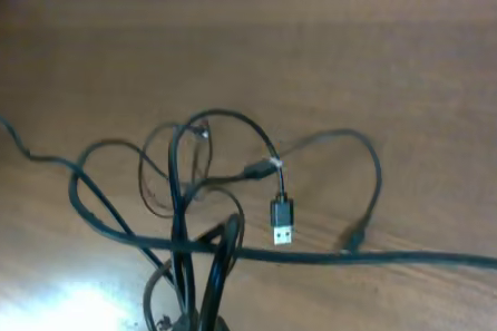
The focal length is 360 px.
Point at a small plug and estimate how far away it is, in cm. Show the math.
Location: (281, 204)
Opposite edges: (282, 194), (282, 244)
Size in pixels = 244 - 194 = 50 px
True size ~ 6.1 cm
Distance from the camera = focal length * true size / size in pixels = 360 * 6.1 / 50 = 43.9 cm
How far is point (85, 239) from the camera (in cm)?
58.5
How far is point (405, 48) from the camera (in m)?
0.40
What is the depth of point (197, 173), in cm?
50.2
